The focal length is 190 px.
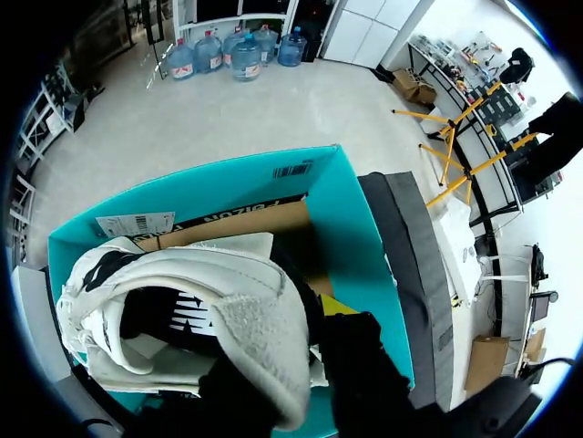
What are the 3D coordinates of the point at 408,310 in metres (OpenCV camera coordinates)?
(0.208, 0.173, 0.317)

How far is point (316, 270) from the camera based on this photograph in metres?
0.29

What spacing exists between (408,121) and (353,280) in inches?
89.69

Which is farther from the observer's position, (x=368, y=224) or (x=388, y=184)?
(x=388, y=184)

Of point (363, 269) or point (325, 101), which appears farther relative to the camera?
point (325, 101)

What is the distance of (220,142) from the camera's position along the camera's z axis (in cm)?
115.0

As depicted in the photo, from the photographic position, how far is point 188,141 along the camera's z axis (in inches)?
43.08

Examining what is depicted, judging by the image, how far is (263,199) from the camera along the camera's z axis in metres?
0.25

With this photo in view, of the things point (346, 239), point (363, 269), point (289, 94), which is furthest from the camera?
point (289, 94)

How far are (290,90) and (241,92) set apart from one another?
0.44 meters

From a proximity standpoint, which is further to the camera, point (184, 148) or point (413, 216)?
point (184, 148)

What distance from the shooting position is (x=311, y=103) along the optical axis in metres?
1.44

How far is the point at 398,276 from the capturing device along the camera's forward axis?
0.33m

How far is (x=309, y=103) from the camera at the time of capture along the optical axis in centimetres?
143.1

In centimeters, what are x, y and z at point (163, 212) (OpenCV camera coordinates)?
(-16.3, -1.4, 17.6)

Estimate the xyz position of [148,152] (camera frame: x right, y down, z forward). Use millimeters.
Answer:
(-1166, -534, 997)

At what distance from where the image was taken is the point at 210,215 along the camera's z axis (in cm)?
24.5

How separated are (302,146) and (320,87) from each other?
2.812 feet

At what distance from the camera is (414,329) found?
31.0 centimetres

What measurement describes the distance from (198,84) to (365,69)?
2127mm

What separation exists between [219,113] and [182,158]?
475 millimetres

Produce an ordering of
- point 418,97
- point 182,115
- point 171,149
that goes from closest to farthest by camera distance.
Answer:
point 171,149 → point 182,115 → point 418,97

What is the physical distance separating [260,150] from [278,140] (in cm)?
15.3
